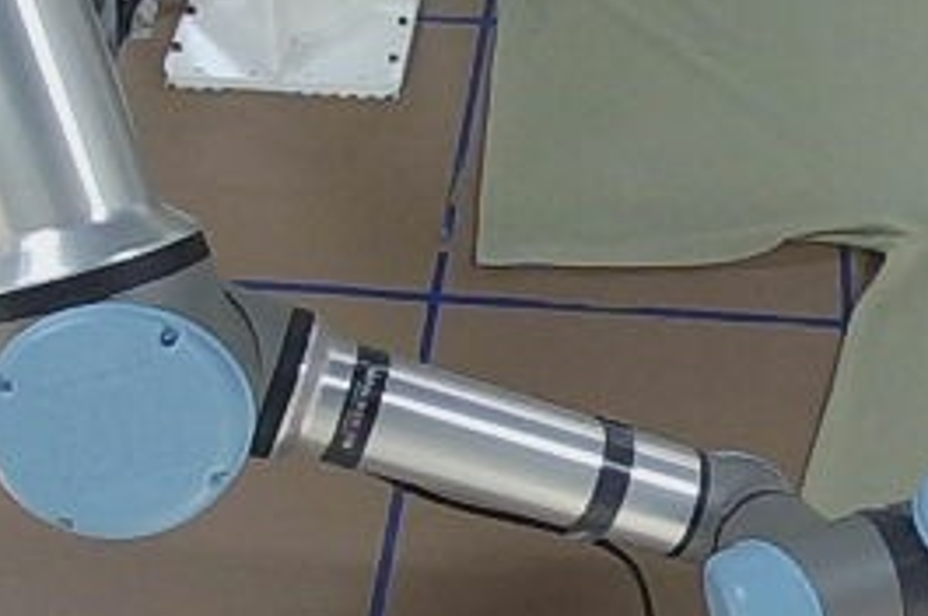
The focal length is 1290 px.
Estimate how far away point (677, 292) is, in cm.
126.2
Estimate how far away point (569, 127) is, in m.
1.385
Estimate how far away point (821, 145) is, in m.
1.364
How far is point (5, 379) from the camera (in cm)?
57.8
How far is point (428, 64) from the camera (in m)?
1.451
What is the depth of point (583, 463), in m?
0.813
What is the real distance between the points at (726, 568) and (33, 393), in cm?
37.7
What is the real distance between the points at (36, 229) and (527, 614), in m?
0.584
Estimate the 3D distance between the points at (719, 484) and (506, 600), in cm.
30.5
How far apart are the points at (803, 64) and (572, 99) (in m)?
0.263
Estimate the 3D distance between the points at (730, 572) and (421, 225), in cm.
67.6
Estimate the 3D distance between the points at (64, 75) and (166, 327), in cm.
12.3
